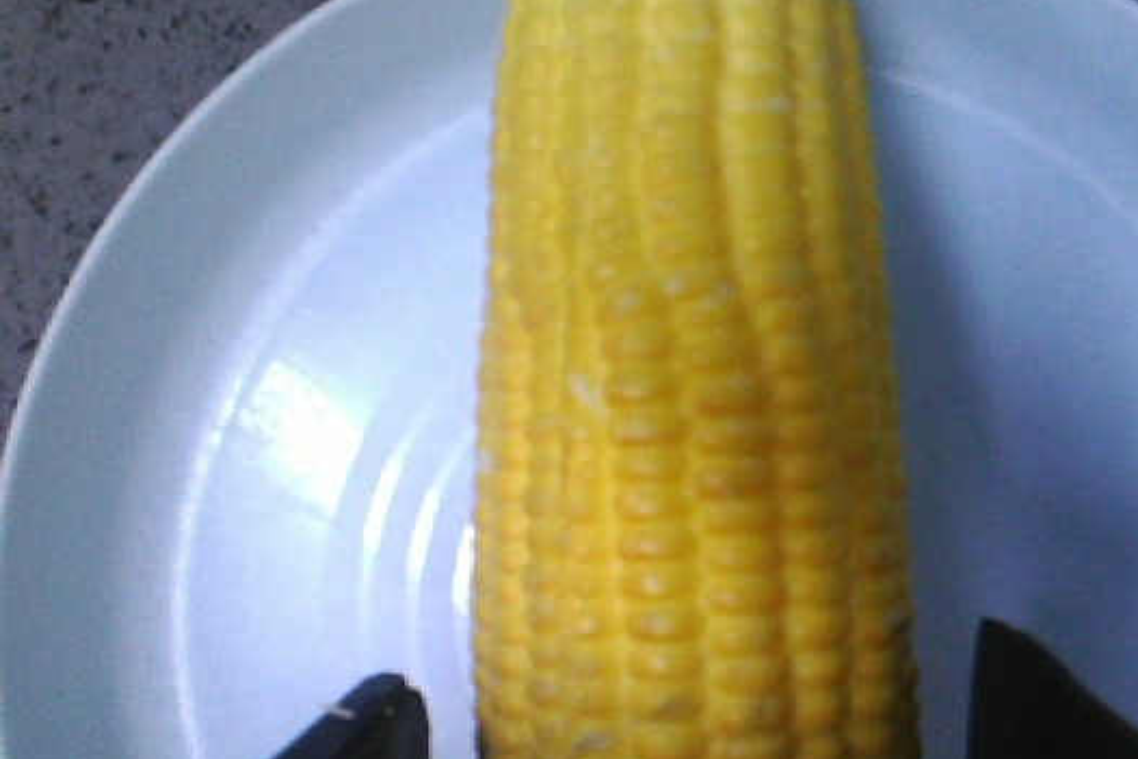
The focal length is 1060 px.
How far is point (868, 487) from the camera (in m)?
0.108
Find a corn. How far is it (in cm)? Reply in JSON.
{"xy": [699, 710], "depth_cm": 10.0}
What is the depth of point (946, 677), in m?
0.150
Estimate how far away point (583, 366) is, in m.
0.106
